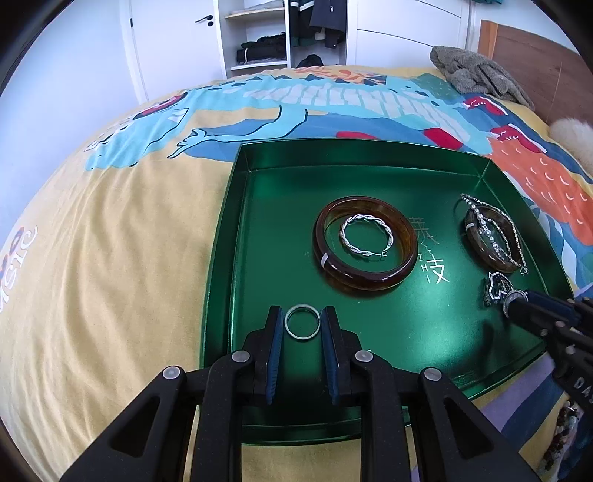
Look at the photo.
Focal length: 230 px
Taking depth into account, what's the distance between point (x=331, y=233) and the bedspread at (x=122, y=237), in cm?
19.4 centimeters.
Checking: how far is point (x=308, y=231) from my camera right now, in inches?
6.6 inches.
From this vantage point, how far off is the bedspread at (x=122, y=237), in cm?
17.0 centimeters.
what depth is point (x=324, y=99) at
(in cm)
33.9 centimeters.
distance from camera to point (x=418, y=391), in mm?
61 millimeters.
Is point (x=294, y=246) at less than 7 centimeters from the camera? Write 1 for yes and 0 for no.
0
